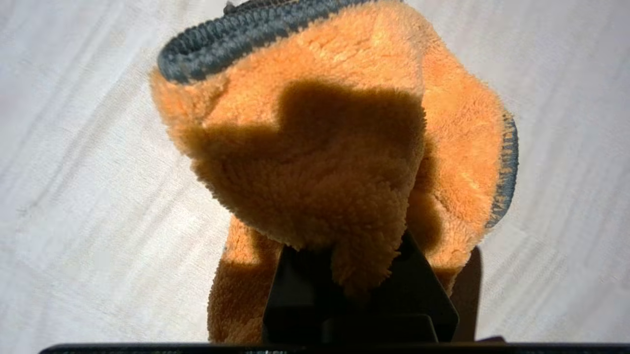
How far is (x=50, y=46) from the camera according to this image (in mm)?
148

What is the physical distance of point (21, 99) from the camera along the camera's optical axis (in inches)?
5.92

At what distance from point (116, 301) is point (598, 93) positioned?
254mm

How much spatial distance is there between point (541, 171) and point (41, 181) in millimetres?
246

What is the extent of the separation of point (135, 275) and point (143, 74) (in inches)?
3.72

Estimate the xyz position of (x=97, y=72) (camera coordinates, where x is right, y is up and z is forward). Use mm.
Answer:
(-101, 50, 148)

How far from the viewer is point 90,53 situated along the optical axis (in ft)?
0.48

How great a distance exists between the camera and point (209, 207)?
5.82 inches

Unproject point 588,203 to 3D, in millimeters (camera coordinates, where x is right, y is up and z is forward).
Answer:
(136, -12, 156)

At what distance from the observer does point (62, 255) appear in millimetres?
153

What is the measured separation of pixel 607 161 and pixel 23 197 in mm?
284

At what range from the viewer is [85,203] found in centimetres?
15.1

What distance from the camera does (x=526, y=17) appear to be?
0.449 ft

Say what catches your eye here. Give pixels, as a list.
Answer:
- orange cloth [334,162]

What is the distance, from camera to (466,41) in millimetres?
137
